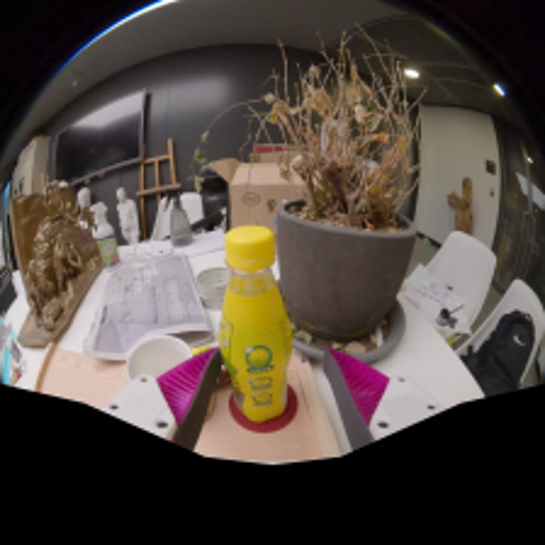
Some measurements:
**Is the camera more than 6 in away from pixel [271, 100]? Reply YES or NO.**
YES.

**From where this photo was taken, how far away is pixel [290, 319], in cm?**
Its depth is about 37.1 cm.

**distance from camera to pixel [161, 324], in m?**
0.339 m from the camera.

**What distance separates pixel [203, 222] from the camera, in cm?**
About 142.5 cm.

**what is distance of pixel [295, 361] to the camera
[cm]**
The depth is 29.9 cm.

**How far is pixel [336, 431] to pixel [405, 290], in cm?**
Roughly 95.6 cm.

